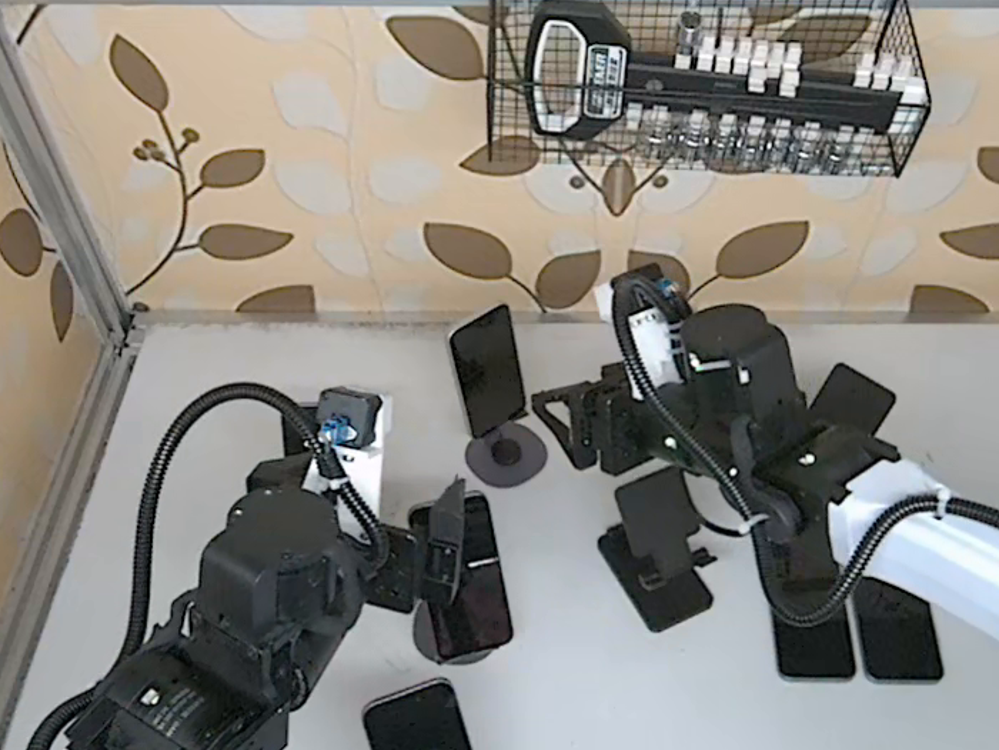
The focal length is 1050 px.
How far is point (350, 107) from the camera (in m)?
1.052
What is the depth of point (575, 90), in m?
0.876
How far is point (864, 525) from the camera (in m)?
0.606
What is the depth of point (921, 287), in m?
1.232
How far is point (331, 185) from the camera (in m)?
1.126
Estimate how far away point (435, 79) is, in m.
1.032
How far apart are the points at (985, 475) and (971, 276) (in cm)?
26.1
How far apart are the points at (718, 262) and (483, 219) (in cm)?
27.6
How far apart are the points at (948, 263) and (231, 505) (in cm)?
93.7
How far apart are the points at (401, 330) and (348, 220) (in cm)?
14.1
